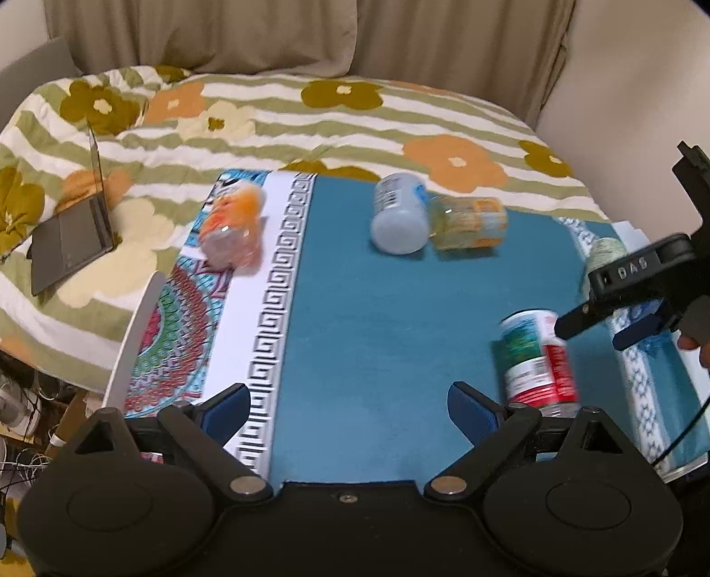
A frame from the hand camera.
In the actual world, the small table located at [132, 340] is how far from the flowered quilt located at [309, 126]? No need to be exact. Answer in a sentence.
The direct distance between the small table located at [132, 340] and the flowered quilt located at [309, 126] works out to 81 centimetres.
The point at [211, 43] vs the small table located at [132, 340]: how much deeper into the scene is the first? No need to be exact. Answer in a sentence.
The depth gap between the small table located at [132, 340] and the farther point at [211, 43] is 84 centimetres.
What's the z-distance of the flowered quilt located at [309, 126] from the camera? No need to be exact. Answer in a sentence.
In camera coordinates, the flowered quilt located at [309, 126] has a depth of 87 centimetres.
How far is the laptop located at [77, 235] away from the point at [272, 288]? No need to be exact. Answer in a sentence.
The straight-line distance between the laptop located at [77, 235] and the point at [272, 288] is 58 centimetres.
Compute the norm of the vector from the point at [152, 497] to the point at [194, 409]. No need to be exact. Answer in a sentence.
distance from the point at [152, 497] to the point at [194, 409] is roughly 6 centimetres
